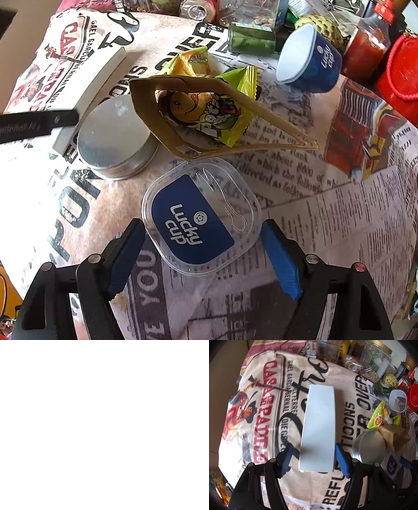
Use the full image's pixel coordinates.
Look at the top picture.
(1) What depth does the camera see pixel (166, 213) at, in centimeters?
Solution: 11.8
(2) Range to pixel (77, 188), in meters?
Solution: 0.127
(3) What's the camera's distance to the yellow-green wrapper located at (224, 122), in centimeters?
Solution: 12.2
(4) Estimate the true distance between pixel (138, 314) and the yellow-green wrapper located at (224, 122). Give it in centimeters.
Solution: 15.3
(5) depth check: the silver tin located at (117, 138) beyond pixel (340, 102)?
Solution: no
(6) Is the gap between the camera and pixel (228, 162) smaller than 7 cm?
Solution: no
